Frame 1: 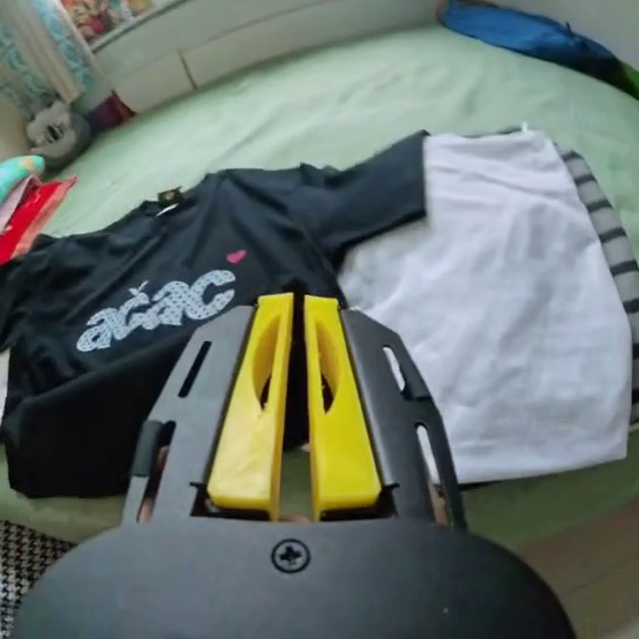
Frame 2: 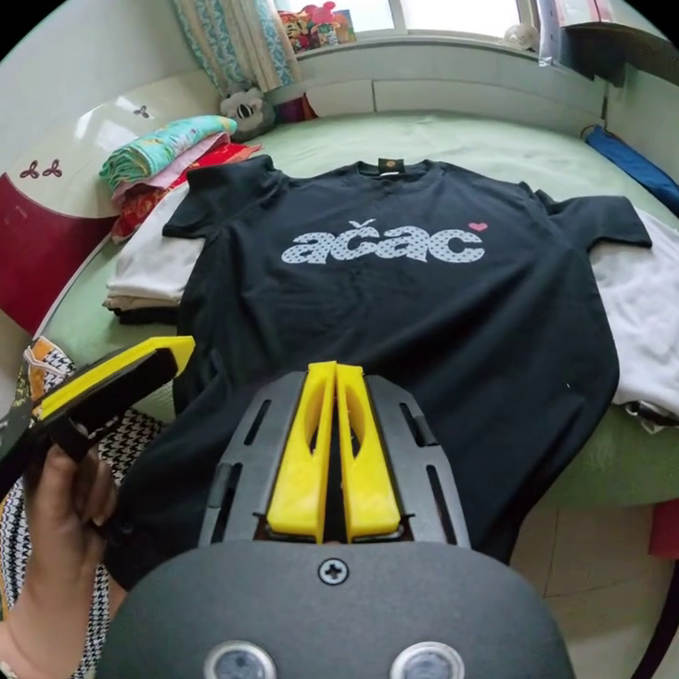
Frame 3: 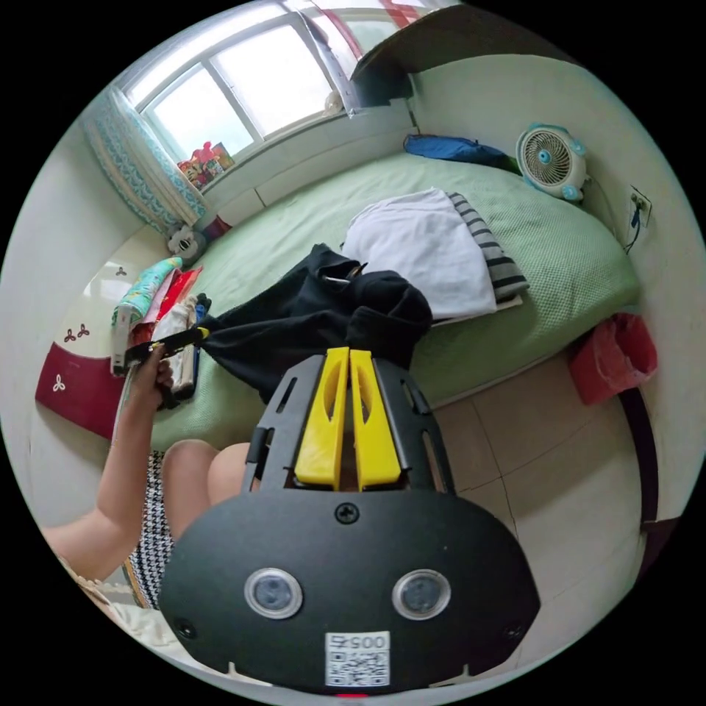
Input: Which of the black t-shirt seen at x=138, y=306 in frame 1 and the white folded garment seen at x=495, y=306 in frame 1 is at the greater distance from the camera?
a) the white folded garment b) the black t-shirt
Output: b
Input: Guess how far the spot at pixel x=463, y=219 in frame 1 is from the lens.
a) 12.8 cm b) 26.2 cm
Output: b
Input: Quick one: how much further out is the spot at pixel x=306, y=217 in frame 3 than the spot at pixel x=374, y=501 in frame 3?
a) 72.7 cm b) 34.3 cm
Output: a
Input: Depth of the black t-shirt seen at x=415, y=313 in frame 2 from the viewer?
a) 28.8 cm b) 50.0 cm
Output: a
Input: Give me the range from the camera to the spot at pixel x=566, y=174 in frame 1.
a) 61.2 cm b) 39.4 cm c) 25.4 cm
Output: c
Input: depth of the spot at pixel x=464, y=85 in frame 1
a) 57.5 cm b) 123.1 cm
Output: a
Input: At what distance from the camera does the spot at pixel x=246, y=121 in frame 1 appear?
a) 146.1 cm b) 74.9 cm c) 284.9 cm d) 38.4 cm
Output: b
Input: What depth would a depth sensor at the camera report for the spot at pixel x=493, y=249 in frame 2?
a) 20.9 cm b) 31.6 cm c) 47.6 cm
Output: b
